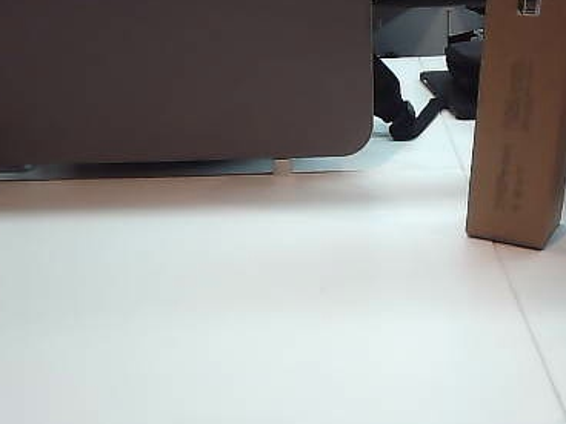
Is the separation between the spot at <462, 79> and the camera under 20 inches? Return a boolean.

false

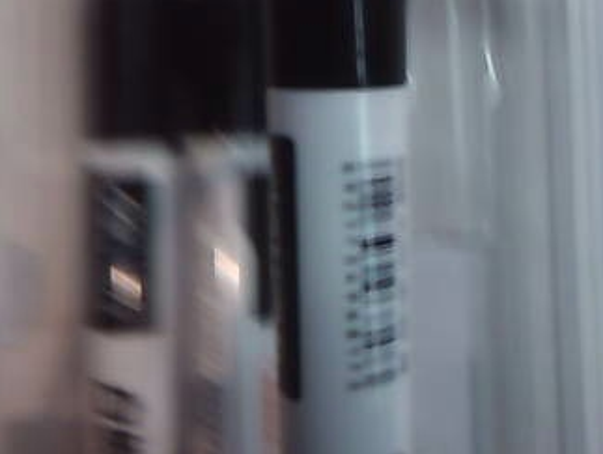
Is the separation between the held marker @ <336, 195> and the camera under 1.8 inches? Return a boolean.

false

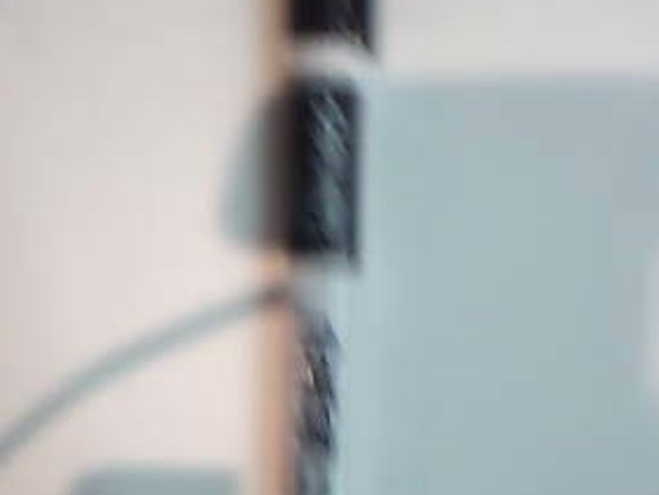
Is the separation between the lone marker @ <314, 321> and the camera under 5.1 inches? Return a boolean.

false

